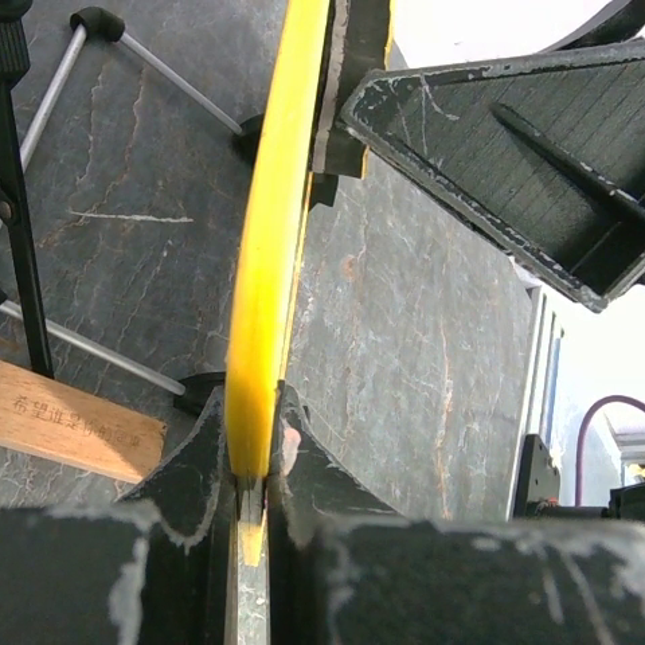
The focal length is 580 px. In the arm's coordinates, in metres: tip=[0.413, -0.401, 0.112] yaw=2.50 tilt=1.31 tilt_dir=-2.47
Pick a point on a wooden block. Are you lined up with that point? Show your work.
Wooden block: pixel (26, 413)
Where the gripper would land if it went straight down: (83, 433)
Gap right in the image ~ -0.023 m
Gap up in the image ~ 0.004 m
Image right, in the arm's axes = (cos(yaw), sin(yaw)) = (cos(2.50), sin(2.50)) = (-0.801, 0.598)
Image up, in the arm's axes = (-sin(yaw), cos(yaw)) = (-0.598, -0.801)
Move = gap right * image right + gap up * image up = -0.023 * (-0.801, 0.598) + 0.004 * (-0.598, -0.801) = (0.016, -0.017) m
Target = tip + move = (0.413, -0.401) + (0.016, -0.017) = (0.429, -0.418) m
Distance to move = sqrt(0.016**2 + (-0.017)**2) = 0.023 m
Lined up (within 0.02 m)? 0.023 >= 0.02, so no
